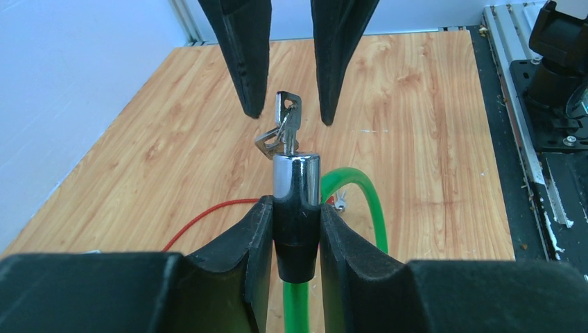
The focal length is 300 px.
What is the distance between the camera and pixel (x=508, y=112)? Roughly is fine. roughly 46 centimetres
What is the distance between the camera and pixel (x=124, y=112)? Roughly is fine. roughly 64 centimetres
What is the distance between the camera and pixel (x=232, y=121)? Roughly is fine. roughly 55 centimetres
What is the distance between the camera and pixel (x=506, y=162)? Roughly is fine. roughly 40 centimetres
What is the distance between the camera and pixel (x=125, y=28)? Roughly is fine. roughly 65 centimetres
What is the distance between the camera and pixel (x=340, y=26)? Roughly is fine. roughly 11 centimetres
